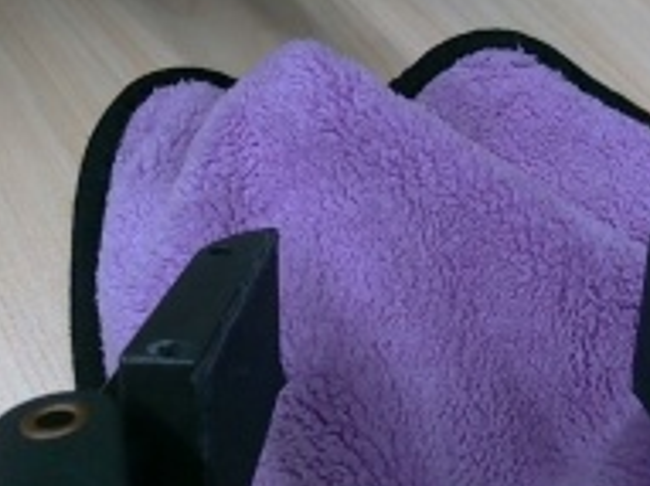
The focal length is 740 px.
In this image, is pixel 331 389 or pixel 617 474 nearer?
pixel 617 474

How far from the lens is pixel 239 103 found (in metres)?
0.15

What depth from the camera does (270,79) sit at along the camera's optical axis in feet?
0.48

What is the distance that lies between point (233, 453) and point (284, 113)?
8.2cm

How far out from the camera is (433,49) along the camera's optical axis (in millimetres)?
190

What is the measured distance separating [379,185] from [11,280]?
3.51 inches

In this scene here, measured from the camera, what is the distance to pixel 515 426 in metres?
0.11

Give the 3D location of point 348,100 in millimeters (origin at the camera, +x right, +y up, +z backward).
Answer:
(5, 28, -144)

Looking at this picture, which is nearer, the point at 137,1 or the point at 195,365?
the point at 195,365

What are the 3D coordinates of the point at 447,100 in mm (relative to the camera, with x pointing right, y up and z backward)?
(30, 35, -178)

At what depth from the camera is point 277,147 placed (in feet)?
0.48

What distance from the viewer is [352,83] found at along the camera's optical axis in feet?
0.48

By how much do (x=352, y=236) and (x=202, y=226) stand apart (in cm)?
2.8

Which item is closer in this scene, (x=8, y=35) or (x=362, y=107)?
(x=362, y=107)

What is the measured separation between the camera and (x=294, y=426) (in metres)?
0.12

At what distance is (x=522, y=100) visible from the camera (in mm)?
176

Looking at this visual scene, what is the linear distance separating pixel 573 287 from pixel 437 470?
0.04m

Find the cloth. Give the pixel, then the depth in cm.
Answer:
[450, 202], 14.2 cm
